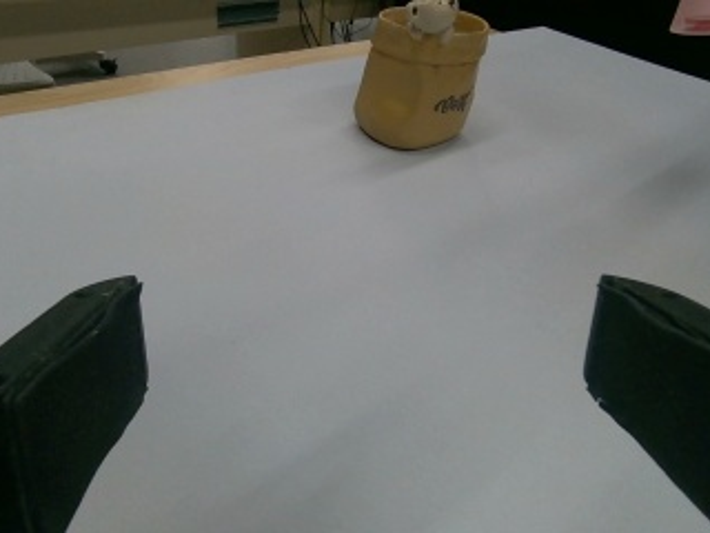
sensor-to-spot at pixel x=156, y=303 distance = 0.208 meters.
depth to the spot at pixel x=298, y=38 = 1.622 meters.
more distant: the spot at pixel x=129, y=58 or the spot at pixel x=635, y=89 = The spot at pixel x=129, y=58.
shallower of the spot at pixel x=29, y=305 and the spot at pixel x=329, y=443 = The spot at pixel x=329, y=443.
